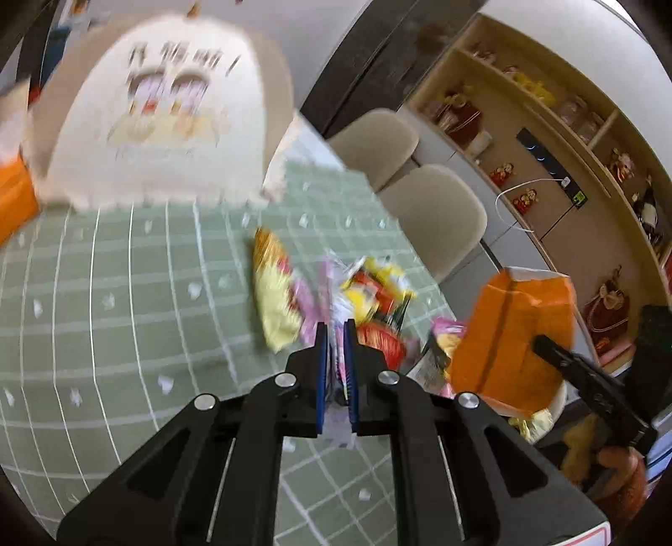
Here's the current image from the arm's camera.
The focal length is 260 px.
Question: Distance of pixel (510, 376) from the lens, in centimeters?
Answer: 18.3

Question: Where along the depth axis is pixel (484, 198), counting from the camera, in centimeters?
Answer: 93.2

Question: From where the camera is, is pixel (267, 240) the more distant one compared to pixel (509, 361)?
Answer: Yes

Question: How far does pixel (267, 240) sit from pixel (177, 241), in centimeters?
Answer: 11.3

Question: How far from the camera would you say pixel (177, 241) is, in centimeters?
Answer: 26.8

Question: Tell me the distance from the camera to pixel (440, 358). I need it in centimeters.
Answer: 29.7

Question: Work out how far pixel (510, 376) is from pixel (484, 198). I need it in centimeters.
Answer: 97.3

